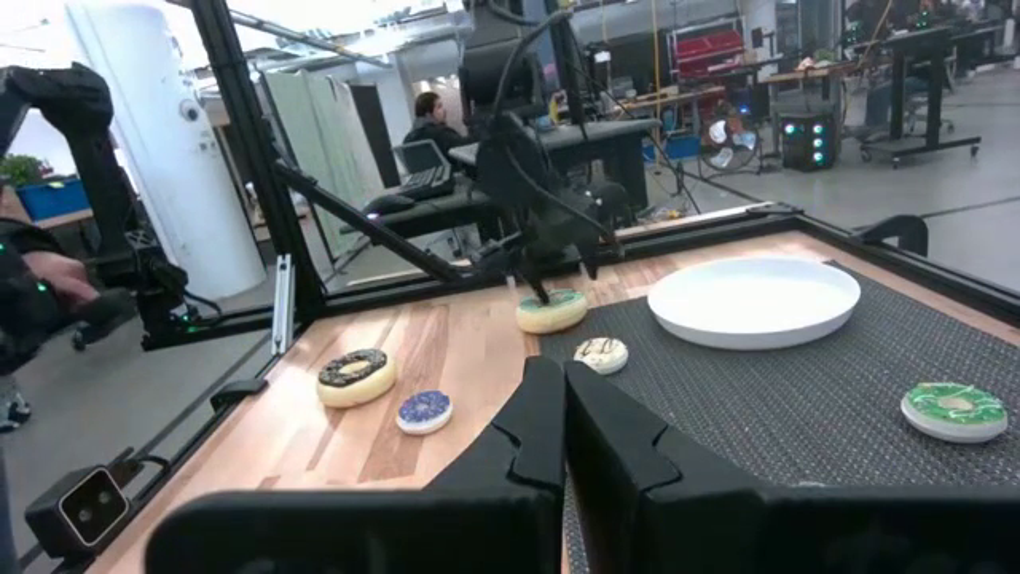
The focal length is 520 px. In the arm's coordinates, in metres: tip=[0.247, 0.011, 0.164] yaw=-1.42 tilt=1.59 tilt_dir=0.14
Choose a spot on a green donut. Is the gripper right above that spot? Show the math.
Green donut: at (953, 404)
Where the gripper would land: below the picture
Offset right in the picture ≈ 0.242 m
Offset up in the picture ≈ 0.180 m
Picture right, in the arm's axes = (cos(yaw), sin(yaw)) = (cos(-1.42), sin(-1.42)) = (0.150, -0.989)
Picture up, in the arm's axes = (-sin(yaw), cos(yaw)) = (0.989, 0.150)
Move = offset right × picture right + offset up × picture up = 0.242 × (0.150, -0.989) + 0.180 × (0.989, 0.150) = (0.214, -0.212) m
Target = tip + move = (0.247, 0.011) + (0.214, -0.212) = (0.461, -0.201) m
Length of the move = √(0.214² + (-0.212)²) = 0.301 m
Lined up (within 0.02 m)? 0.301 ≥ 0.02, so no
